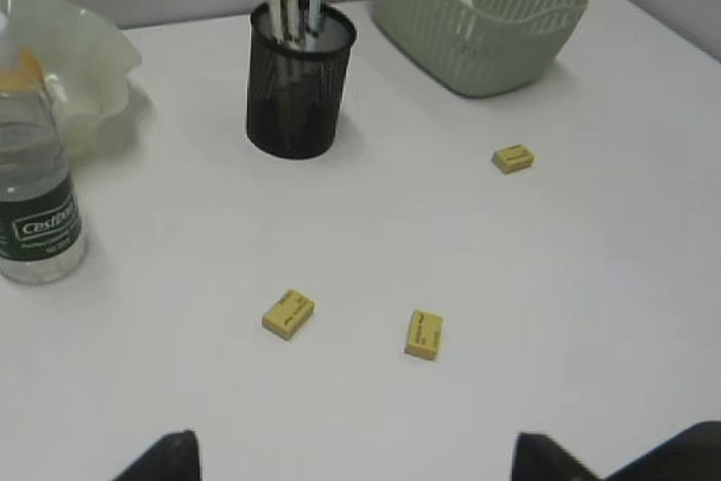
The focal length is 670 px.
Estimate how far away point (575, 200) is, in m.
0.579
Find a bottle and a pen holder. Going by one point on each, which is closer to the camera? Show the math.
Bottle: at (11, 162), depth ≈ 36.4 cm
Pen holder: at (295, 82), depth ≈ 50.8 cm
Comparison: 36.4 < 50.8
Answer: bottle
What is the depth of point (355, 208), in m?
0.529
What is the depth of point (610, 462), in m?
0.418
